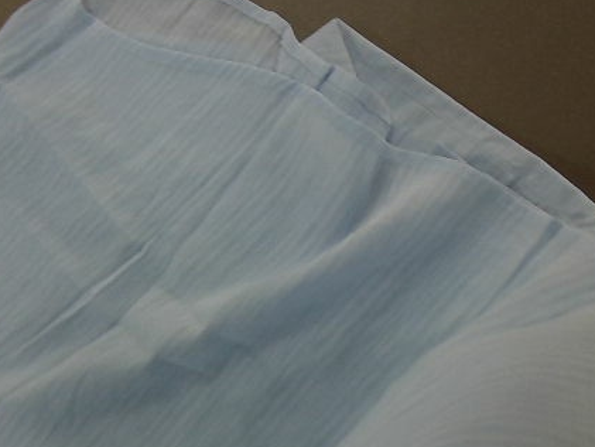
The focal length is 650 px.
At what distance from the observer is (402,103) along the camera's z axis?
361mm

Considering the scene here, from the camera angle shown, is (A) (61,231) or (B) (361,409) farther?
(A) (61,231)

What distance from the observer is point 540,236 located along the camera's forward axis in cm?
32.9

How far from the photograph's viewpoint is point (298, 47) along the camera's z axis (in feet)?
1.25

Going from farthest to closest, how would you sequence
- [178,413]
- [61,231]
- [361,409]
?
[61,231] → [178,413] → [361,409]

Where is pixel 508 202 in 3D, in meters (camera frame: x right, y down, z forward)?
(0.108, -0.010, 0.337)

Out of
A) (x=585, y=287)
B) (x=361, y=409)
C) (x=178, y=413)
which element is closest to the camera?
(x=585, y=287)

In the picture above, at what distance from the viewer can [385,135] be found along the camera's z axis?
0.36m

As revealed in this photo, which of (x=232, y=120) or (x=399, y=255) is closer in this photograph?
(x=399, y=255)

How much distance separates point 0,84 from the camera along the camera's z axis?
0.43 meters

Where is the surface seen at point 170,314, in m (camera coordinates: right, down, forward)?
(-0.073, 0.052, 0.372)

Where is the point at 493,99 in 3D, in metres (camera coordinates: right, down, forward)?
(0.104, -0.066, 0.349)

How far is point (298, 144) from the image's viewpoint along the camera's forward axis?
371 mm

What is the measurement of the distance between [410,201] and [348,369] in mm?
95

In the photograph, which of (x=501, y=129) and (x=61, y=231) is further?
(x=61, y=231)

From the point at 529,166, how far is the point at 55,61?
29.7 cm

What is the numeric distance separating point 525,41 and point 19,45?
31.5 cm

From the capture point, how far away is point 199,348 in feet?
1.20

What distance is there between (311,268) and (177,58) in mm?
152

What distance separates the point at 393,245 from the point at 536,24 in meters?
0.14

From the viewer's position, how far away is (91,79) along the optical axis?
1.354ft

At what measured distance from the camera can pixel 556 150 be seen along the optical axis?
1.103 ft

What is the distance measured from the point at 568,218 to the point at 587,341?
0.231 feet
